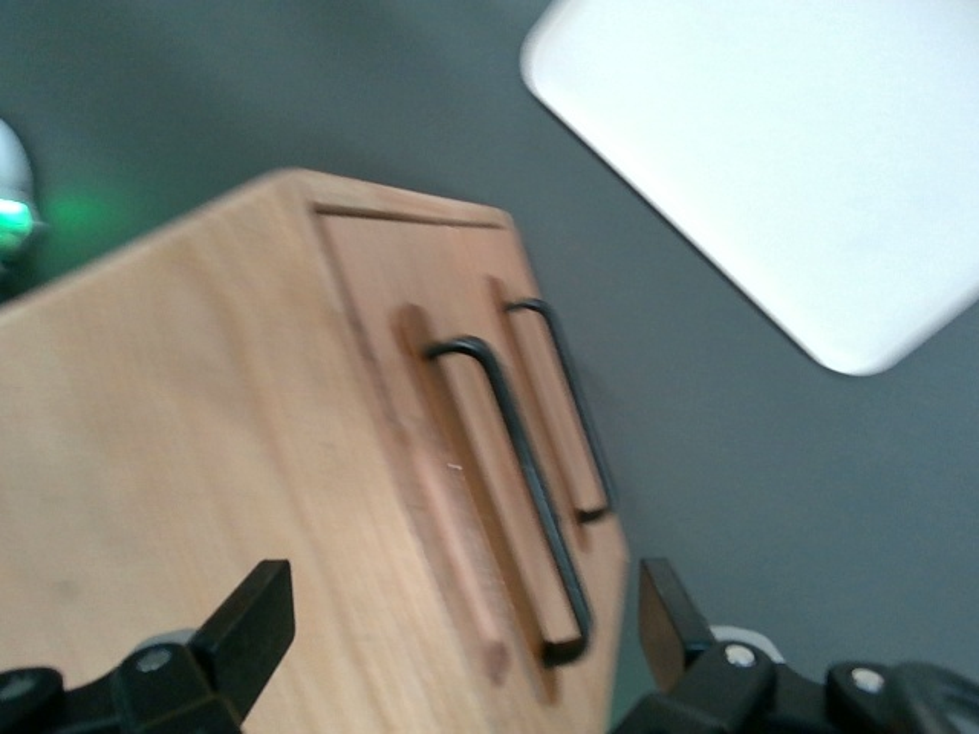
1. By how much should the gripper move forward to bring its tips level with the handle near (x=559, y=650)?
12.1 cm
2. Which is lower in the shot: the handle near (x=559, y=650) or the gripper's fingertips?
the handle near (x=559, y=650)
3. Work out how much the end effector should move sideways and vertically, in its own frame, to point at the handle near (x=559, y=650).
4.0 cm to the right and 10.2 cm down
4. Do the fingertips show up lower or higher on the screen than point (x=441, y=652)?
higher
